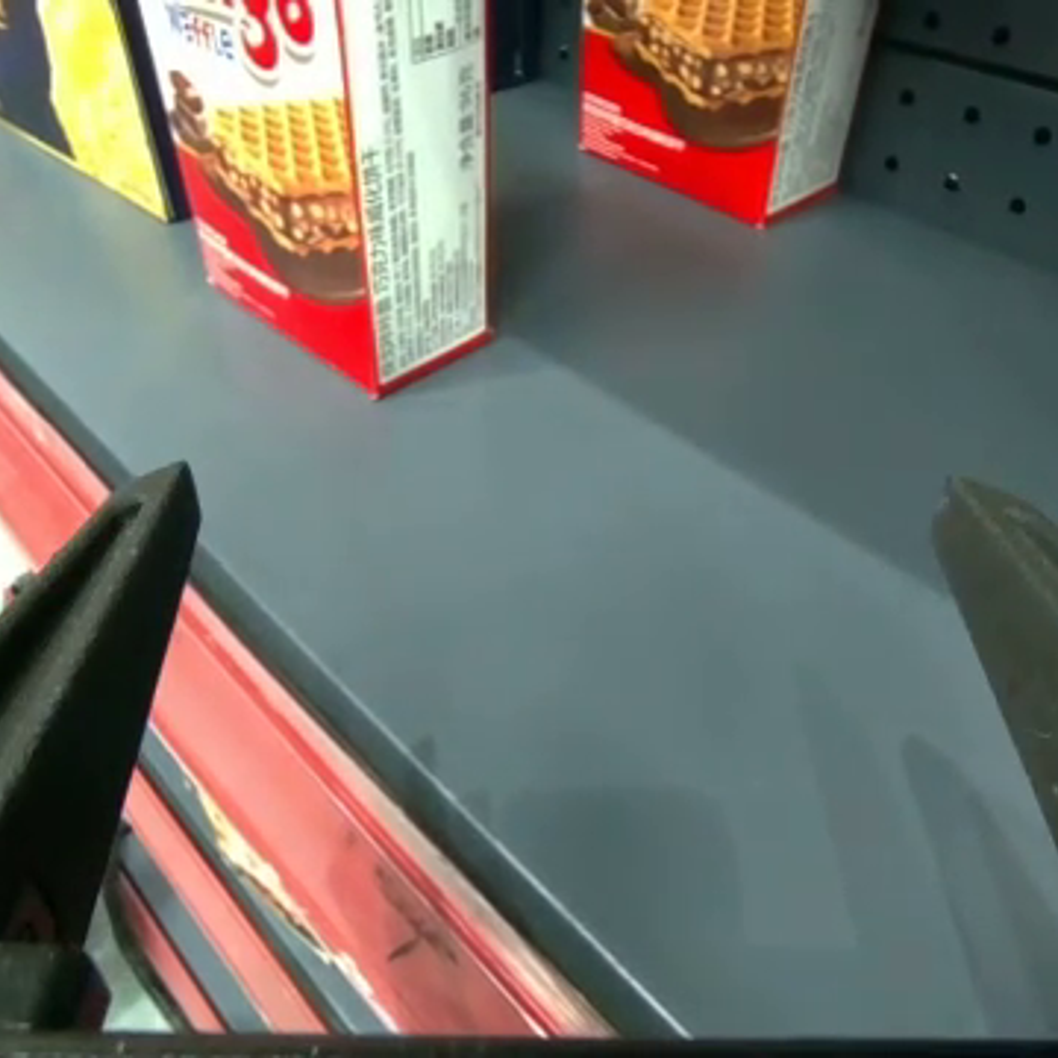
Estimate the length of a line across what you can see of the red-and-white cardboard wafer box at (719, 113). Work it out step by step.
True size ≈ 11.3 cm
Opposite edges: (583, 113), (850, 113)
Apparent size = 850 - 583 = 267 px
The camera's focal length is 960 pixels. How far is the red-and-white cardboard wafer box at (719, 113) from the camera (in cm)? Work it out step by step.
Distance = focal length · true size / apparent size = 960 · 11.3 / 267 = 40.6 cm
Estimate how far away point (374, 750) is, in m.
0.218
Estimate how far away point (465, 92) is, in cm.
26.8
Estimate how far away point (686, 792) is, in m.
0.204
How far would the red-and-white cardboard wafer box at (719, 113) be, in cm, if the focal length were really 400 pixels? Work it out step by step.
Distance = focal length · true size / apparent size = 400 · 11.3 / 267 = 16.9 cm
